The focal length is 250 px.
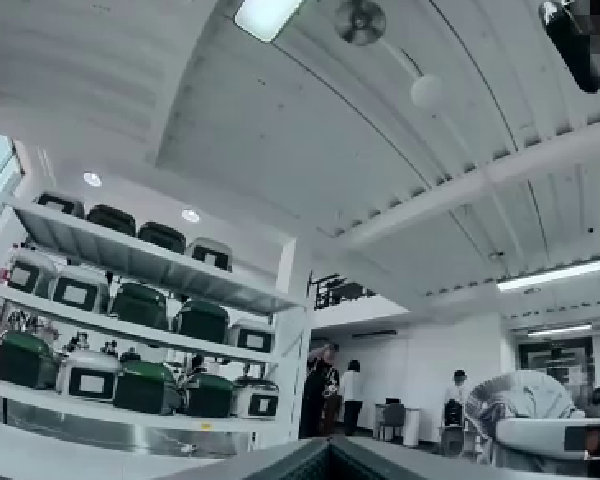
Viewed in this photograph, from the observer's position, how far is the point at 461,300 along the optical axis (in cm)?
310.3

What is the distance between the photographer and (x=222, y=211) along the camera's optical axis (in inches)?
88.49

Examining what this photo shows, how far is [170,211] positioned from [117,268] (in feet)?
13.310

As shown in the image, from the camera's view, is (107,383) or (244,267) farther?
(244,267)

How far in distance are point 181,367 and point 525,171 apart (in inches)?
237.50

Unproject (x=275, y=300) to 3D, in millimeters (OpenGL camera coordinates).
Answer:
(-169, -394, -1620)

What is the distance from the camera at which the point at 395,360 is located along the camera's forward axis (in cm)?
440.1

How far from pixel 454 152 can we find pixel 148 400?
239.3 cm

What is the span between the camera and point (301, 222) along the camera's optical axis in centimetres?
256.0

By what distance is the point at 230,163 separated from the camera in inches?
82.07

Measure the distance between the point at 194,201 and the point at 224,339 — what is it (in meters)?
1.307

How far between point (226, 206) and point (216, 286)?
0.843 metres

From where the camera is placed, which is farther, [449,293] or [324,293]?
[324,293]

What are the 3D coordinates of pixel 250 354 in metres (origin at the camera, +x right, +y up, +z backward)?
(-0.289, -0.630, -1.281)

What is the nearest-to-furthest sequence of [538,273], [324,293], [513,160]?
[513,160] < [538,273] < [324,293]

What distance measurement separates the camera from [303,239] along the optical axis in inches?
97.46

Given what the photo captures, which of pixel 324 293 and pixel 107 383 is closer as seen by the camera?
pixel 107 383

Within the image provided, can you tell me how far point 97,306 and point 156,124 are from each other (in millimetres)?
1169

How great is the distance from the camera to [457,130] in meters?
1.243

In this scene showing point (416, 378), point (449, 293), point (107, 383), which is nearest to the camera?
point (107, 383)

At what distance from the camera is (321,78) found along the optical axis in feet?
4.617

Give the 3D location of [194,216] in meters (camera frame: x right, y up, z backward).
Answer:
(-2.394, 0.608, -5.656)

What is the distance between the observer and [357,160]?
1.867 metres
